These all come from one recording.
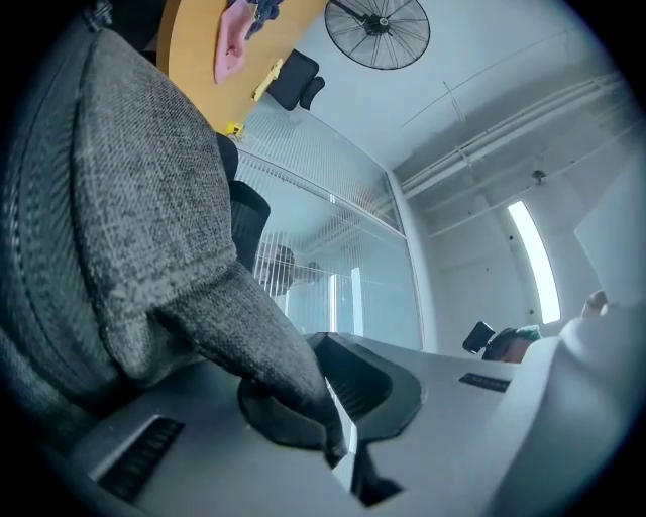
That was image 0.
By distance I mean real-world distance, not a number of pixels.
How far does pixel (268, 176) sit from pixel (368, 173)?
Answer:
I get 116 cm.
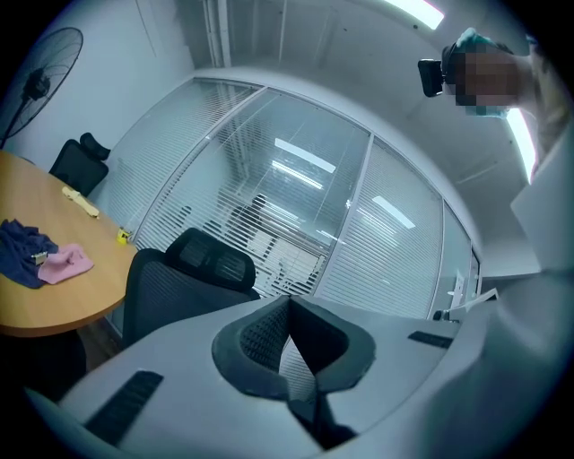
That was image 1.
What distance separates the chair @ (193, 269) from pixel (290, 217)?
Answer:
51 cm or so.
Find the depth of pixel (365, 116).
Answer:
I'd say 101 cm.
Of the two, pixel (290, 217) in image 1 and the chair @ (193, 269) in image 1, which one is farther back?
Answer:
pixel (290, 217) in image 1
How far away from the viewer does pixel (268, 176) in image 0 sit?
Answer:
Its depth is about 74 cm.
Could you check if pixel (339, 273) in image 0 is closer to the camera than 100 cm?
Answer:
yes
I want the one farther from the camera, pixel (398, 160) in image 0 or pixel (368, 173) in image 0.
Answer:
Pixel (398, 160) in image 0 is the more distant one.
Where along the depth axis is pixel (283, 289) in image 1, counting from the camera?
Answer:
Pixel (283, 289) in image 1 sits about 65 cm away.
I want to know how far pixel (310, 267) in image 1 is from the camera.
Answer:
Pixel (310, 267) in image 1 sits about 69 cm away.
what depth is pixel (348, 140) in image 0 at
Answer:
Somewhere near 149 cm.
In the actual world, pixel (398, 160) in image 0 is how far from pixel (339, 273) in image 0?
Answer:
208 cm
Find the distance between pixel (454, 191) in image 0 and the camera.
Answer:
Depth: 176 cm.
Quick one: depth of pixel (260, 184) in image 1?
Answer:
Maybe 74 cm.
